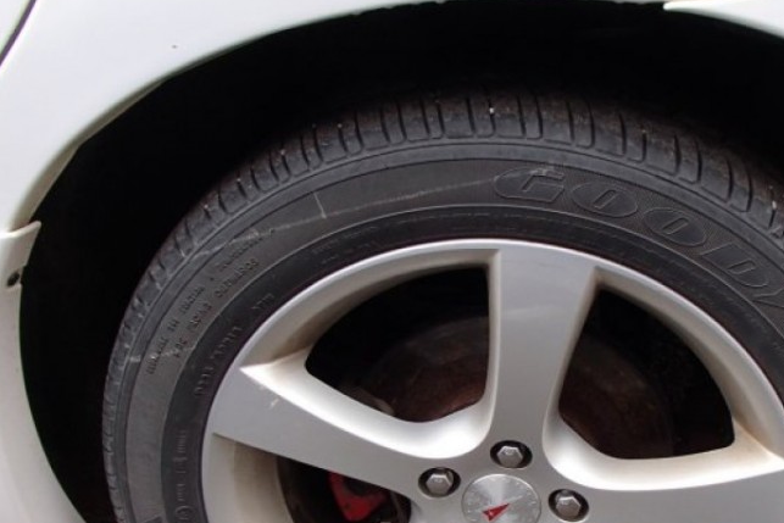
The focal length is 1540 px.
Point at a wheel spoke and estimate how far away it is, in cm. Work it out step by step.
Position in the image: (329, 427)
Opposite edges: (215, 398), (463, 451)
Size in pixels = √((463 − 215)² + (451 − 398)²) = 254 px
True size ≈ 20.4 cm
Depth = focal length × true size / size in pixels = 1540 × 20.4 / 254 = 123.7 cm
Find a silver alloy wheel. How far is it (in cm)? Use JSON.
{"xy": [466, 440], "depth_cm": 123.4}
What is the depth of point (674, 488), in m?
1.23
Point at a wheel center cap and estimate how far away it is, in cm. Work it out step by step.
Position in the image: (501, 506)
Opposite edges: (462, 499), (540, 512)
Size in pixels = √((540 − 462)² + (512 − 499)²) = 79 px
True size ≈ 6.4 cm
Depth = focal length × true size / size in pixels = 1540 × 6.4 / 79 = 124.8 cm
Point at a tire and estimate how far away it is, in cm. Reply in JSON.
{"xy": [513, 440], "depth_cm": 122.3}
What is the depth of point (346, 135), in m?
1.15
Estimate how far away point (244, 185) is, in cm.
116.9
